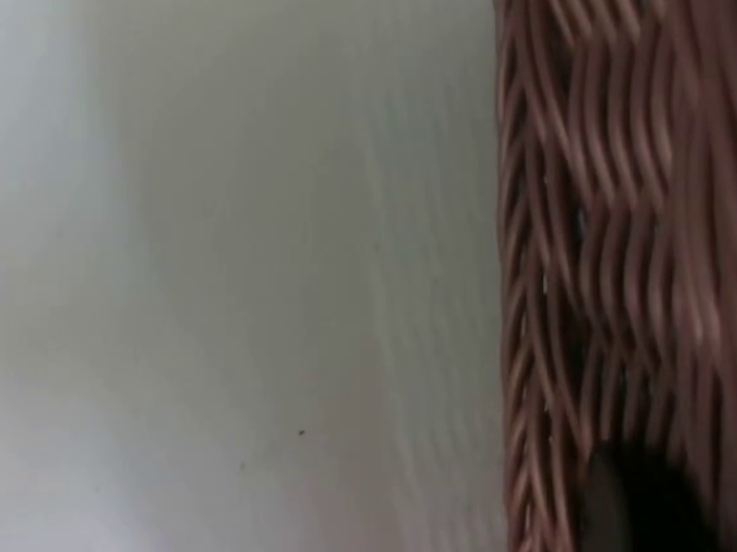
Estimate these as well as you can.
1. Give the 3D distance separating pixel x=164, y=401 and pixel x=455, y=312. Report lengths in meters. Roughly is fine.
0.06 m
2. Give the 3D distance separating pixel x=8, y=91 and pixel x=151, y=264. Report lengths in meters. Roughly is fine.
0.04 m
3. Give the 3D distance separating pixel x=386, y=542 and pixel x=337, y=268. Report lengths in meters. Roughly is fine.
0.06 m
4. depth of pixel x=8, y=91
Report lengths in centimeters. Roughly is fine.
13 cm
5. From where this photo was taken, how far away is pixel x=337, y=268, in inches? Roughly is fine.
6 in
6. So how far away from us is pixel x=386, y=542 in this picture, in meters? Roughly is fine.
0.17 m
